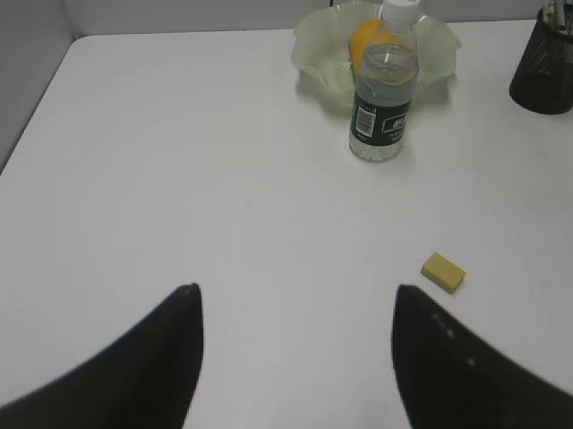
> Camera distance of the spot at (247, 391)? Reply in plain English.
I'd say 12.8 inches.
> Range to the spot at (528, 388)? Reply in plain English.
Around 2.8 inches.
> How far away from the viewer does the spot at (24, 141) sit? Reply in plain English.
Its depth is about 20.4 inches.
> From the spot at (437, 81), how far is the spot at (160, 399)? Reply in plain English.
Just about 22.9 inches.
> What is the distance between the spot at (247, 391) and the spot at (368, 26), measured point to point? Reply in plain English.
Roughly 18.4 inches in a straight line.
